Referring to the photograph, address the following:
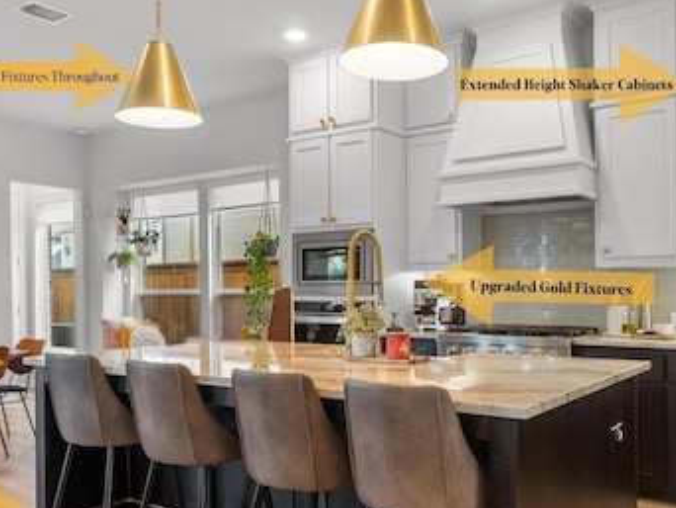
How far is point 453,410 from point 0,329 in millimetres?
6555

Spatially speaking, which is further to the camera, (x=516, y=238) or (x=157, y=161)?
(x=157, y=161)

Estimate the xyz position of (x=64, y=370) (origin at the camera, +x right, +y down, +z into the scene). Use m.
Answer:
(-1.07, 0.46, 2.95)

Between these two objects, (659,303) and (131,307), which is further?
(131,307)

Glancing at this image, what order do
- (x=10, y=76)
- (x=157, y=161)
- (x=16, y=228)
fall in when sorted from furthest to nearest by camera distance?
(x=16, y=228) → (x=157, y=161) → (x=10, y=76)

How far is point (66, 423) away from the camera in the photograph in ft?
9.85

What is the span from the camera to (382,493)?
2.00 meters

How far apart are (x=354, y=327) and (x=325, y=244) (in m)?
2.43

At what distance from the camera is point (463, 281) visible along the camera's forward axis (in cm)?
509

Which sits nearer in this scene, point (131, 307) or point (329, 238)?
point (329, 238)

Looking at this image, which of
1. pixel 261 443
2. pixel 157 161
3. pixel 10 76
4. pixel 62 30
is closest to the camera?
pixel 261 443

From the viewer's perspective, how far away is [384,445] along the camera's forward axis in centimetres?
198

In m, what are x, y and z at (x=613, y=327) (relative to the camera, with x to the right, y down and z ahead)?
(1.71, 0.46, 4.54)

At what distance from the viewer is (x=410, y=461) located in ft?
6.34

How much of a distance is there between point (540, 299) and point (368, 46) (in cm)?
301

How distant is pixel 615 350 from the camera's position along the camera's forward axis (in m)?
4.02

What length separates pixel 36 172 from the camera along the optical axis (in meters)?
7.76

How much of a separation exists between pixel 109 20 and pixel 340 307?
7.88 ft

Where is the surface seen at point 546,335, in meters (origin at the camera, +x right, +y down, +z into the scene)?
(1.25, 0.49, 4.39)

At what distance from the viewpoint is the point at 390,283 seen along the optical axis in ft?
17.2

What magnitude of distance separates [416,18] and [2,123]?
248 inches

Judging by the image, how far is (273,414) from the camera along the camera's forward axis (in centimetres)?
224

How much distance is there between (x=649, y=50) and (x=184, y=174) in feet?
14.5
